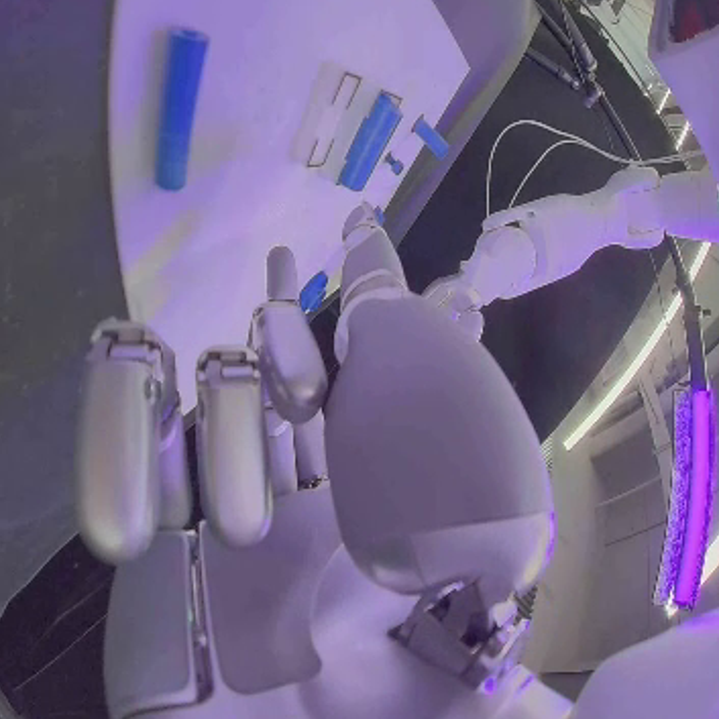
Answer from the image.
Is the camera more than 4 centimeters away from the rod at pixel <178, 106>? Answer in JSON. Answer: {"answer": true}
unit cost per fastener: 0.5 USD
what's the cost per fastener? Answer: Each fastener costs 0.5 USD.
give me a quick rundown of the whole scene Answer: A robot hand with silvery-grey fingers fills the foreground, reaching toward a pale table with several blue parts on it. Another white robot arm comes in from the right. Purple and white strip lights are visible in the background.
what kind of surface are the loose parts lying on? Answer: They're on a smooth, pale tabletop that looks white with a purple tint from the lighting.
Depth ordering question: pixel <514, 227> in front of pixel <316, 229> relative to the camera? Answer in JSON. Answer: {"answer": false}
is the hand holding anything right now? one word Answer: Nothing
